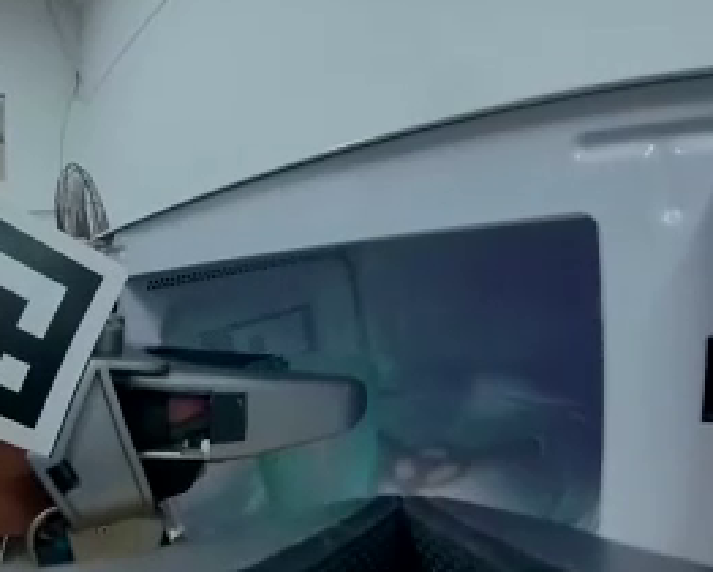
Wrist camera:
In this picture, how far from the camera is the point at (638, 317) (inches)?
Its depth is about 3.4 in.

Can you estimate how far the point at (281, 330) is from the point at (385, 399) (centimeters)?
Straight line: 13.1 cm.

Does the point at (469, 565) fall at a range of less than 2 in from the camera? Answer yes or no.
no

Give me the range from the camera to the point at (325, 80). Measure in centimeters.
The depth is 99.2 cm.

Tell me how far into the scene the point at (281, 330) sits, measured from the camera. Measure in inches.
16.2 in.

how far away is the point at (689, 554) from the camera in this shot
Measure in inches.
Roughly 3.2 in from the viewpoint.

